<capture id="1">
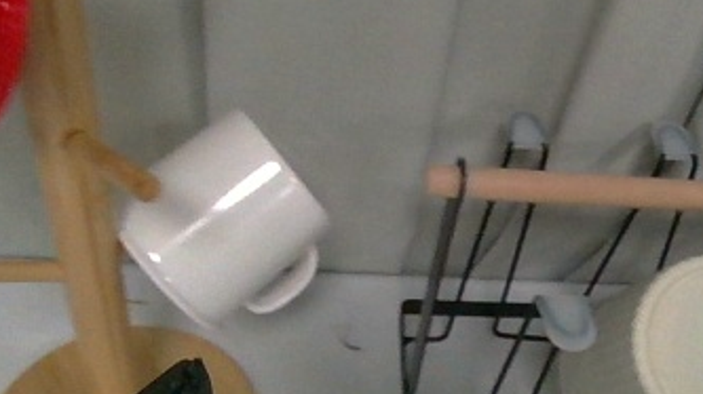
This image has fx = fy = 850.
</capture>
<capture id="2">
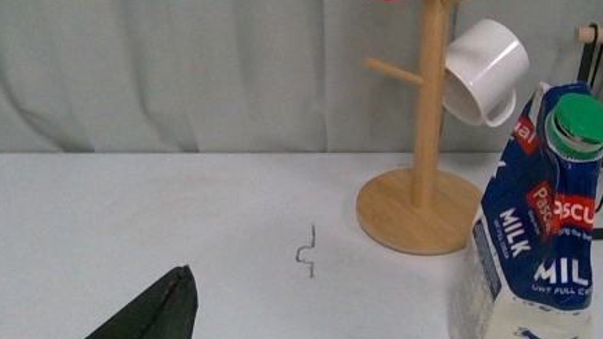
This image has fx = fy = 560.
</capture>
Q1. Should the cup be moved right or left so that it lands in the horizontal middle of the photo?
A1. Left

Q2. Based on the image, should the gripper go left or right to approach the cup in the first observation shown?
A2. Left

